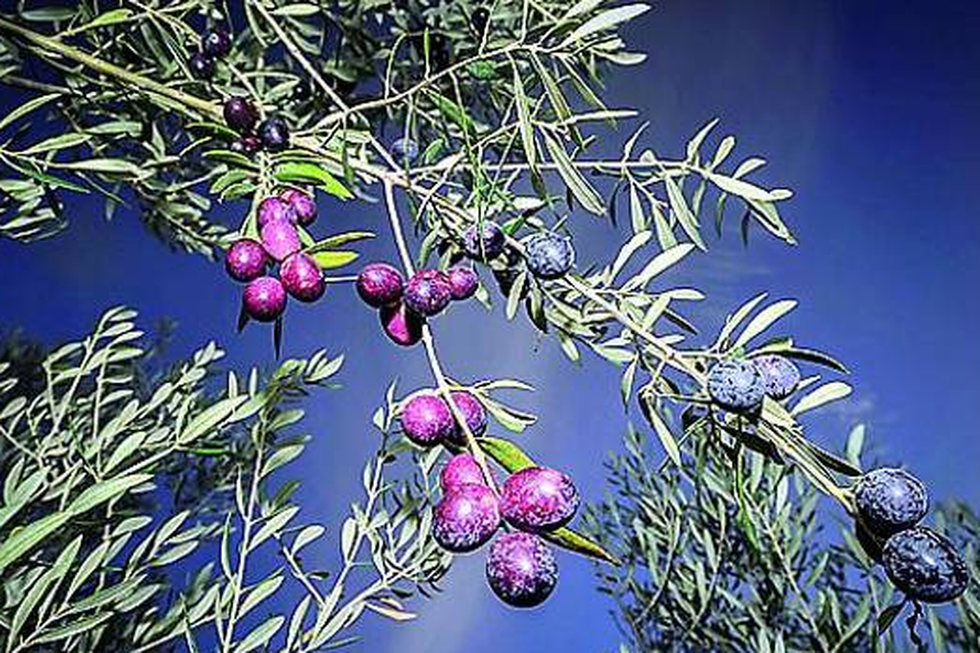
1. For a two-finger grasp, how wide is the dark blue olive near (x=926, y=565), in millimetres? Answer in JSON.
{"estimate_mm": 17}
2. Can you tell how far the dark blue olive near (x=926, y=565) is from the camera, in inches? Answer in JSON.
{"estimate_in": 8.8}
